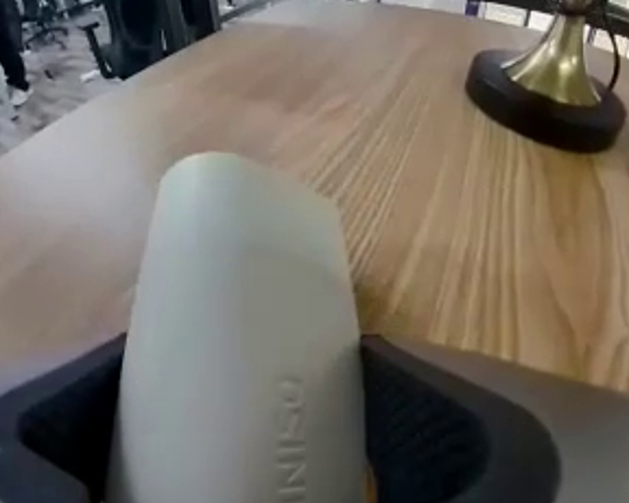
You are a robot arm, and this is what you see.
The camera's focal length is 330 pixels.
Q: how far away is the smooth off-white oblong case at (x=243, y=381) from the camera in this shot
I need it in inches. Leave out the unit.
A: 2.8
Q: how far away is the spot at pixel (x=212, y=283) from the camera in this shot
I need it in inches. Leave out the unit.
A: 3.0
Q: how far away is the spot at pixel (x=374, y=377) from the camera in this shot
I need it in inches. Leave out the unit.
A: 3.4
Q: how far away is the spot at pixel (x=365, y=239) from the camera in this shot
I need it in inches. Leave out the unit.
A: 6.2
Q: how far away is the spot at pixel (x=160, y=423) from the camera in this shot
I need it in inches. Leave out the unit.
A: 2.5
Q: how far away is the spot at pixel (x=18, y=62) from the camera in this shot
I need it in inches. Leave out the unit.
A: 64.6
